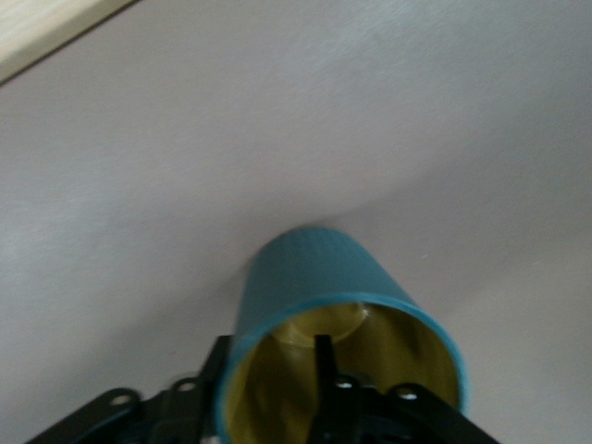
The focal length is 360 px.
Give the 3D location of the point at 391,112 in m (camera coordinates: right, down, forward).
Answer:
(0.048, -0.057, 0.182)

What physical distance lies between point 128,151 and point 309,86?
9.6 centimetres

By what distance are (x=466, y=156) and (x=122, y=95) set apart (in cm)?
17.8

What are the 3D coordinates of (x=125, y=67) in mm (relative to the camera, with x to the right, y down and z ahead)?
(-83, -75, 170)

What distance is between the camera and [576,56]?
7.14 inches

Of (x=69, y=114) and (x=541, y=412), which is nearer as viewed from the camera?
(x=69, y=114)

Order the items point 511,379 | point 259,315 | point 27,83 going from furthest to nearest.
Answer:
point 511,379, point 27,83, point 259,315

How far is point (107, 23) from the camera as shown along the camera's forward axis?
0.541ft

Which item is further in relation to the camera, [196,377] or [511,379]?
[511,379]

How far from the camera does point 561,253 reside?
0.205 metres

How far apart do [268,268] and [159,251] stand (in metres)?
0.070

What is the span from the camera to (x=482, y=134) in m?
0.187

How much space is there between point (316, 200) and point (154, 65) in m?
0.103

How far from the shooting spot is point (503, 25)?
0.176 metres

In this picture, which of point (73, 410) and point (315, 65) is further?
point (73, 410)

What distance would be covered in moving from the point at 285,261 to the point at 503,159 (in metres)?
0.132

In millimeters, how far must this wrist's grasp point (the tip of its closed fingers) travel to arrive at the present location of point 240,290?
46

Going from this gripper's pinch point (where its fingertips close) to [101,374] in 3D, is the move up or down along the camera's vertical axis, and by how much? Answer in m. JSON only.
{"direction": "down", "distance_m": 0.027}

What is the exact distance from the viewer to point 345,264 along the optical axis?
0.143 metres

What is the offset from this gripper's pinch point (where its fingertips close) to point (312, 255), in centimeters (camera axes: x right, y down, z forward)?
(1.7, -4.6, -1.4)

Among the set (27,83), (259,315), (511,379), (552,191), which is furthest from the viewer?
(511,379)

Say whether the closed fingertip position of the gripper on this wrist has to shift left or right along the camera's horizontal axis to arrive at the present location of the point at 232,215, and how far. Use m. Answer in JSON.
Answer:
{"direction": "left", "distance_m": 0.024}

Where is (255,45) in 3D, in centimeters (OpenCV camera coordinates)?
(-2.1, -8.6, 17.2)

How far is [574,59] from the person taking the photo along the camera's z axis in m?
0.182

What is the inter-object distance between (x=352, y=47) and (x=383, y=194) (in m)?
0.075

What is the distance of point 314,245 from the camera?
161mm

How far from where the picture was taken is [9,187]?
17.9cm
